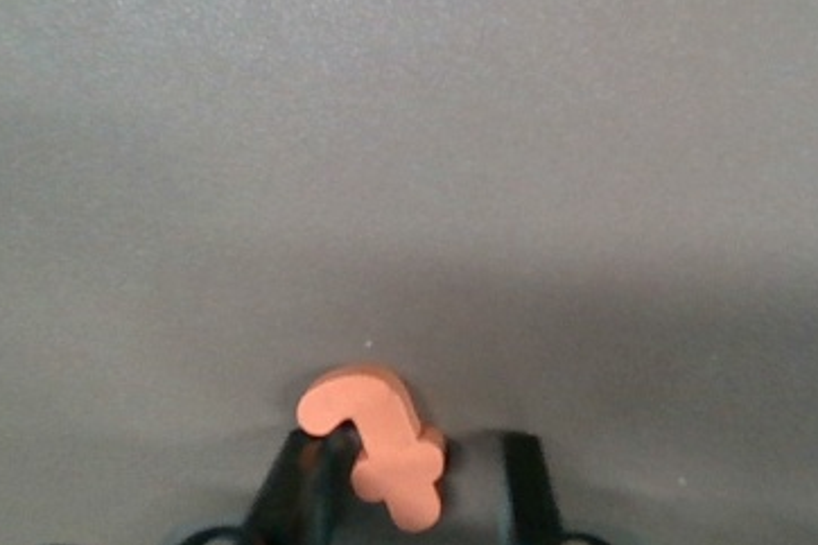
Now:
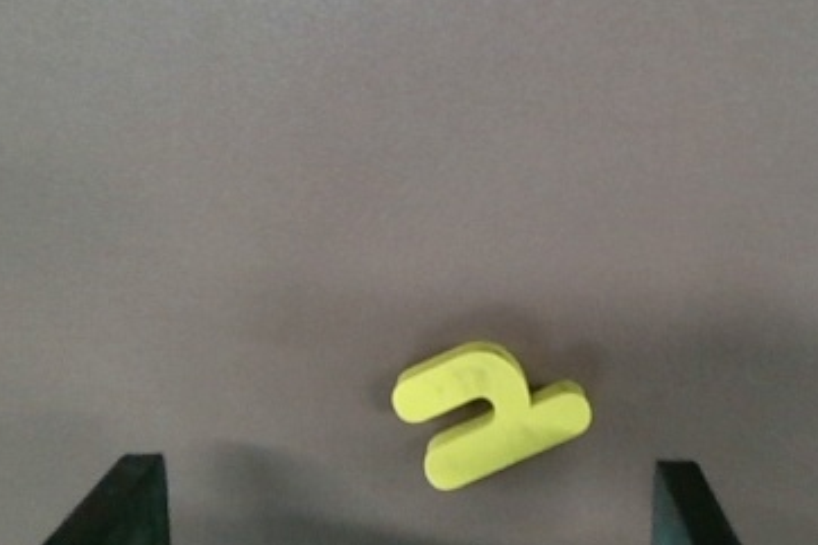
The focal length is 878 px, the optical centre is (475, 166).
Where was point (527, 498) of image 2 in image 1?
out of view
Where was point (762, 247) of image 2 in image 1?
out of view
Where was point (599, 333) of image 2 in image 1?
out of view
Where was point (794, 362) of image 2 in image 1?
out of view
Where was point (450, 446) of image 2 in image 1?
out of view
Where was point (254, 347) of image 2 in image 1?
out of view
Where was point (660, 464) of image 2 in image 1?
on the gripper
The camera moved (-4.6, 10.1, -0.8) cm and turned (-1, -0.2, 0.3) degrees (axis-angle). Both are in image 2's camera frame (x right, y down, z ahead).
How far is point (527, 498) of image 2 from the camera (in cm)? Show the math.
Match in image 1: out of view, so can't triangulate
Estimated depth ~ 17.4 cm
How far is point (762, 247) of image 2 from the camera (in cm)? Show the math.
Match in image 1: out of view, so can't triangulate
Estimated depth ~ 17.0 cm
